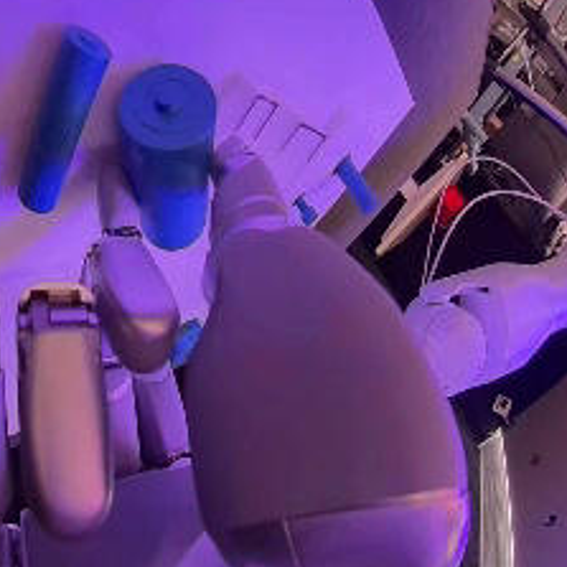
- the spot at (108, 156) range from camera (inches): 4.5
- which farther the spot at (161, 26) or the spot at (242, 64): spot at (242, 64)
- Euclidean the spot at (453, 24)–the spot at (161, 26) (inches): 12.3
